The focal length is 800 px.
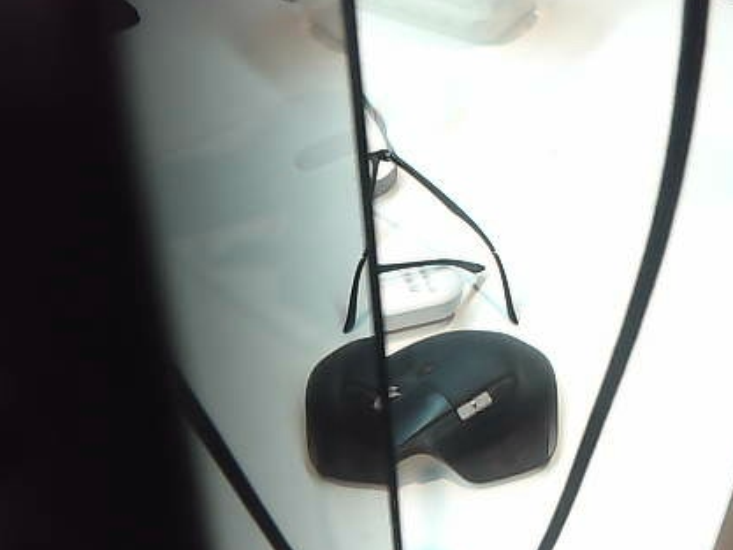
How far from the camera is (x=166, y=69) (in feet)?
2.21

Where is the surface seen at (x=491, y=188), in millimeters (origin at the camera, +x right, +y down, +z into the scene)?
(89, -61, 565)

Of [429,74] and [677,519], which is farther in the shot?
[429,74]

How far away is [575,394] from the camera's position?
1.380 ft

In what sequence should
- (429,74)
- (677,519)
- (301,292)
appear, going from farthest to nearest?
(429,74)
(301,292)
(677,519)

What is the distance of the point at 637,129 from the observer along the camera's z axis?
0.63m

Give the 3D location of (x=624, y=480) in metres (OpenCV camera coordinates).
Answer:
(0.127, 0.101, 0.379)

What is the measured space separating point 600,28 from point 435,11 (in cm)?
16.4

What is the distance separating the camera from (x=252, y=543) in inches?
13.64

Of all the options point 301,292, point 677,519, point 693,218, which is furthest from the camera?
point 693,218

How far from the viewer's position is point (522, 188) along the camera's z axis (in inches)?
22.27

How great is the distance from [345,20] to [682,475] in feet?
1.73

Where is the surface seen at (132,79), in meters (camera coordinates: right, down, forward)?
(-0.182, -0.153, 0.657)

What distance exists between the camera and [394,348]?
1.456 feet

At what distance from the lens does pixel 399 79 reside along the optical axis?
26.76 inches

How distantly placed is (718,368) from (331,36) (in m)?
0.46

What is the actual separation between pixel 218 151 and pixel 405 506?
299 mm

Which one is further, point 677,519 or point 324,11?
point 324,11

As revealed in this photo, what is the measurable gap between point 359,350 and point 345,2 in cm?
46.6

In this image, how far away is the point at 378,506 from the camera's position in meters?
0.37

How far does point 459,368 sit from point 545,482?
7.0cm

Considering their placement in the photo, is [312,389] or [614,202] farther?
[614,202]

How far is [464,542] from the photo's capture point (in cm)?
35.4
